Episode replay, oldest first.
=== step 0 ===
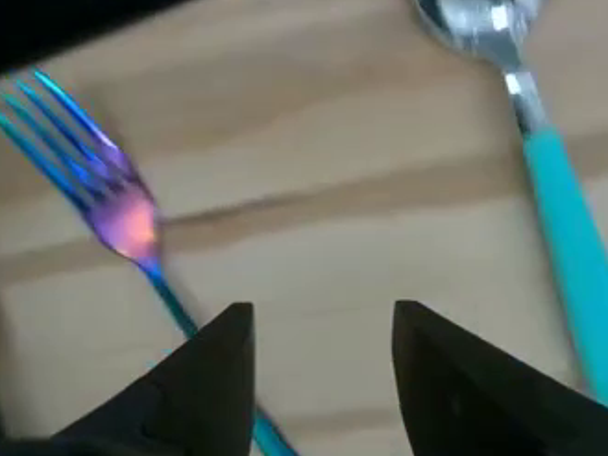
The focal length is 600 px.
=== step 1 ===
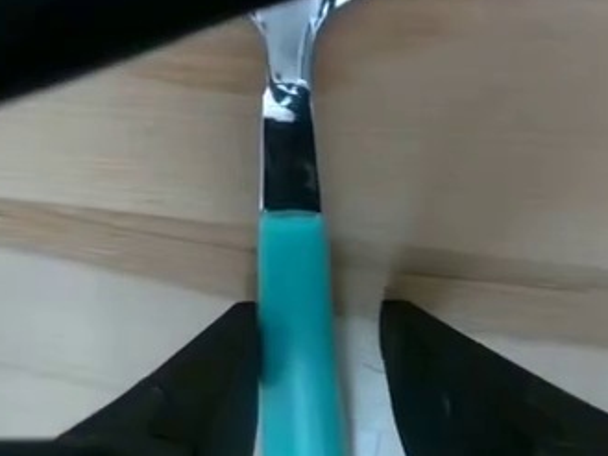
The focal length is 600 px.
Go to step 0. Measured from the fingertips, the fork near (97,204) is 132 millimetres away.
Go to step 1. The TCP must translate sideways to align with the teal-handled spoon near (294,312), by 7 millimetres left.
